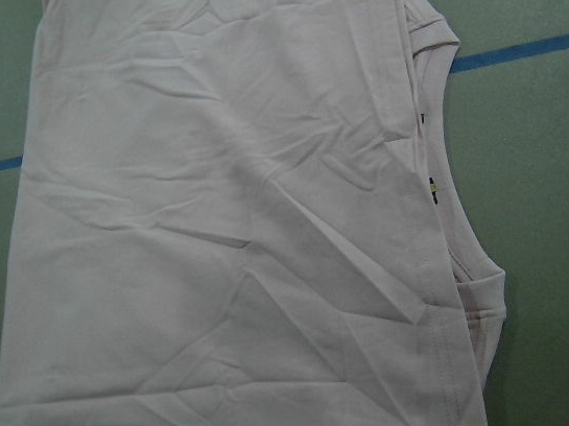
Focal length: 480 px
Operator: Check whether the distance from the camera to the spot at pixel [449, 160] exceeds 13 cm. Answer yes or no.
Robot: yes
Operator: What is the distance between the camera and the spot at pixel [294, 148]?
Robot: Somewhere near 33.5 cm.
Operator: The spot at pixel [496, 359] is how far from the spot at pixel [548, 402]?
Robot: Close to 3.1 cm.
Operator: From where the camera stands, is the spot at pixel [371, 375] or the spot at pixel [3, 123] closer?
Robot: The spot at pixel [371, 375] sits closer.
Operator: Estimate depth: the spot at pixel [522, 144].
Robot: It's 28.2 cm away.
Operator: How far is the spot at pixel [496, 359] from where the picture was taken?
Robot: I'd estimate 25.5 cm.
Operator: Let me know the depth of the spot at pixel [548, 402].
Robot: About 24.0 cm.
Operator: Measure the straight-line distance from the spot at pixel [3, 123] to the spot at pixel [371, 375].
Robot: About 39.7 cm apart.
